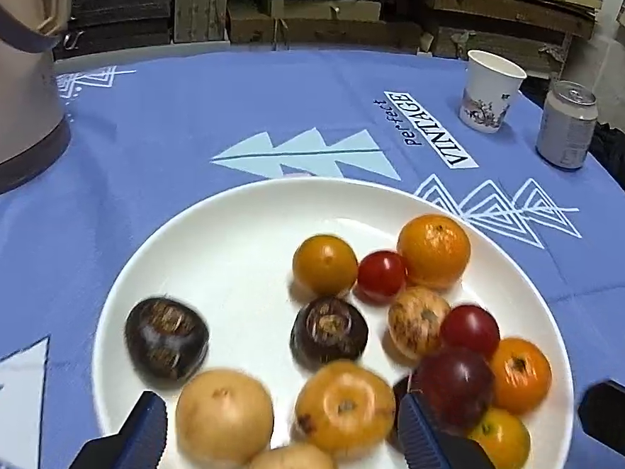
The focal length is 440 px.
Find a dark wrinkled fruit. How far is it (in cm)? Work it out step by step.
Pixel: (166, 334)
Endpoints: (125, 339), (208, 339)
Span in pixels = 208 - 125 = 83 px
Real span ~ 4.2 cm
Distance from the camera = focal length * real span / span in pixels = 440 * 4.2 / 83 = 22.3 cm
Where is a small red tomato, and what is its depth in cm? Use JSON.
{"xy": [468, 327], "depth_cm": 19.4}
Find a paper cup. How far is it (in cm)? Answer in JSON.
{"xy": [492, 77], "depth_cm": 39.9}
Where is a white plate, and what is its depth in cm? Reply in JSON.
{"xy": [220, 256], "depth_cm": 27.3}
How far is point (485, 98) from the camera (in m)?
0.42
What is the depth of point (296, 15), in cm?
114.3
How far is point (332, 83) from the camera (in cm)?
50.2
